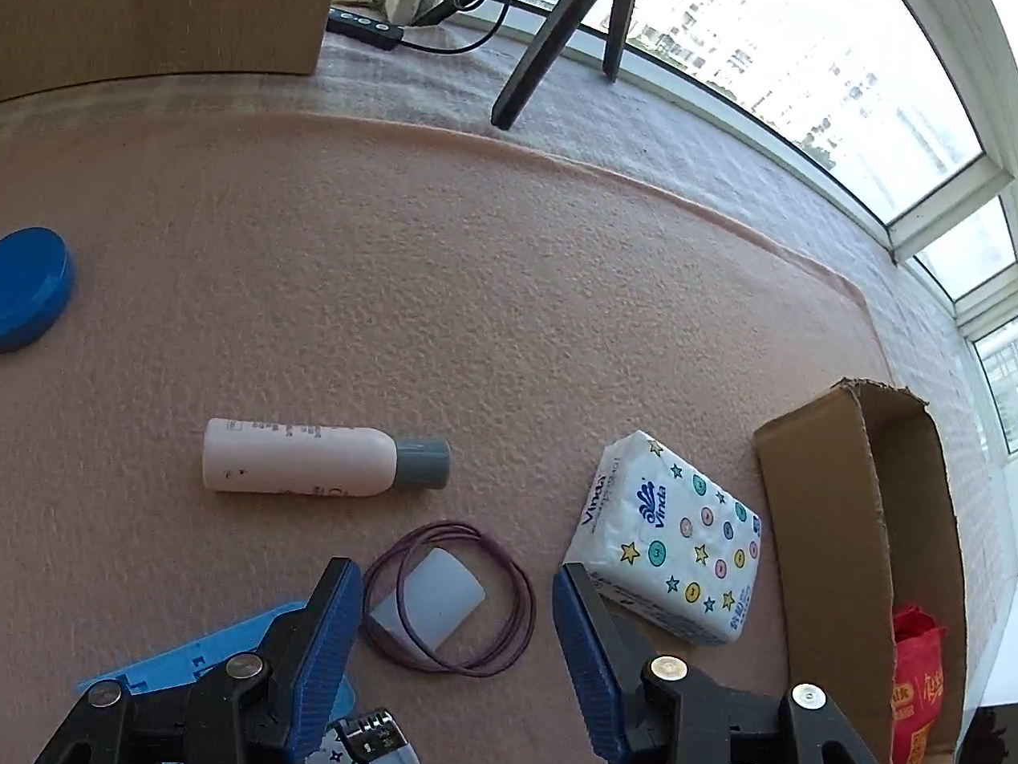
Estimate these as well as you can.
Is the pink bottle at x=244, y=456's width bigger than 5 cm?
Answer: no
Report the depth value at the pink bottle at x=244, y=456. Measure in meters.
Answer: 0.124
